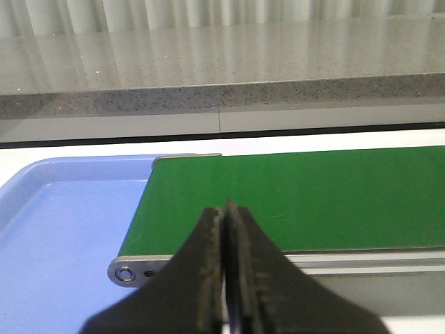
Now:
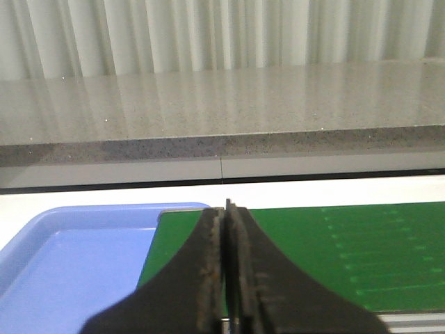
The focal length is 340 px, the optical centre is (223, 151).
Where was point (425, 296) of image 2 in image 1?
[436, 234]
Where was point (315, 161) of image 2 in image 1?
[317, 114]
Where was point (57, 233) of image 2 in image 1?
[48, 185]
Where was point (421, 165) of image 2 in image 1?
[427, 117]
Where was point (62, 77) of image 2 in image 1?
[53, 34]
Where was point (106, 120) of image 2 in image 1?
[97, 72]
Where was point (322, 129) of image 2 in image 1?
[325, 77]
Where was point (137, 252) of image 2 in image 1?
[131, 201]
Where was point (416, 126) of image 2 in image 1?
[424, 74]
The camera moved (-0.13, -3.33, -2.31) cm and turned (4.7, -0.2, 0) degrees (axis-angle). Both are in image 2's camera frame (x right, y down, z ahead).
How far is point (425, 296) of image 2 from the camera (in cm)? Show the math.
In image 1: (436, 234)
Lens distortion: small
Without the rotation = (436, 234) rotated by (-4.7, 0.2, 0) degrees = (443, 264)
Parallax in y = 264 - 296 = -32 px
Pixels from centre = 264 - 151 = 113 px
Depth = (focal length * move down - pixels from centre * move ahead) / parallax = (340 * (-3.33) - 113 * (-2.31)) / (-32) = (-1132.2 - (-261.03)) / (-32) = -871.17 / (-32) = 27.2 cm
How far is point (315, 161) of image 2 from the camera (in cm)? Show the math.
In image 1: (317, 114)
Lens distortion: small
Without the rotation = (317, 114) rotated by (-4.7, 0.2, 0) degrees = (318, 142)
Parallax in y = 142 - 161 = -19 px
Pixels from centre = 142 - 151 = -9 px
Depth = (focal length * move down - pixels from centre * move ahead) / parallax = (340 * (-3.33) - (-9) * (-2.31)) / (-19) = (-1132.2 - 20.79) / (-19) = -1152.99 / (-19) = 60.7 cm
